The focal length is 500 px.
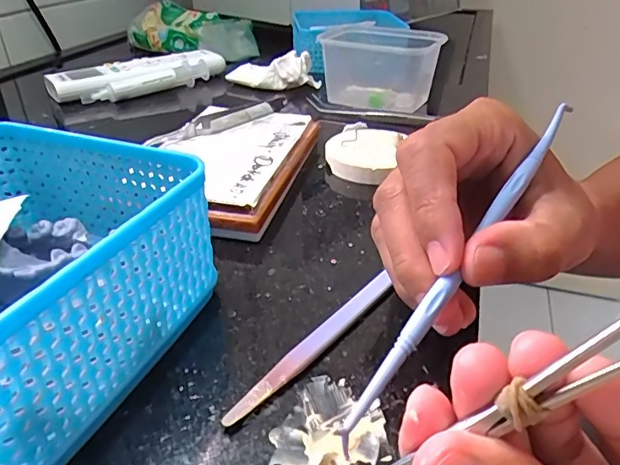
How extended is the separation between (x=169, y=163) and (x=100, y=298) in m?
0.076

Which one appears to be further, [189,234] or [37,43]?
[37,43]

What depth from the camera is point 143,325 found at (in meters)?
0.186

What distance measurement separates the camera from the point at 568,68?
125.2cm

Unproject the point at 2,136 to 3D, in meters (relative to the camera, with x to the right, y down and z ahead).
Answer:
(-0.152, -0.047, 0.248)

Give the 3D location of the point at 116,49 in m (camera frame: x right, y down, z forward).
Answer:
(-0.296, -0.281, 0.771)

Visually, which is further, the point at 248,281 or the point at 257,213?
the point at 257,213

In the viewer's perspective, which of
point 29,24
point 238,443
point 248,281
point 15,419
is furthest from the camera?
point 29,24

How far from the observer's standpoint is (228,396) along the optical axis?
0.613ft

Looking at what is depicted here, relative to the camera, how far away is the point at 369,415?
0.589 ft

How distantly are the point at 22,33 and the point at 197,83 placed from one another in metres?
0.379

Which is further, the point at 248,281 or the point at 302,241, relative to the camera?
the point at 302,241

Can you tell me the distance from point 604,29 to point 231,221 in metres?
1.309

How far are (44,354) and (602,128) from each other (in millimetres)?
1498

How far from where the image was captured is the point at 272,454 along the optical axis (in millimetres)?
167

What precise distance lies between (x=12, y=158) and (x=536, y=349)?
0.253m

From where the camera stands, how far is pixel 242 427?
0.176 m

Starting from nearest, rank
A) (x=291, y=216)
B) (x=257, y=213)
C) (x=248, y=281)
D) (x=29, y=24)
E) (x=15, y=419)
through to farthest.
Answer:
1. (x=15, y=419)
2. (x=248, y=281)
3. (x=257, y=213)
4. (x=291, y=216)
5. (x=29, y=24)

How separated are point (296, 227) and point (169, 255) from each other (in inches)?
4.17

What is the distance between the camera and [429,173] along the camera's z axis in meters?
0.170

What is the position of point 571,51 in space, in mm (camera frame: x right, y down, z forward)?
(640, -444, 1232)

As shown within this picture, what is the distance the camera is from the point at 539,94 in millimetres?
1267

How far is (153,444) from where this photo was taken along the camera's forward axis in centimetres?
17.0
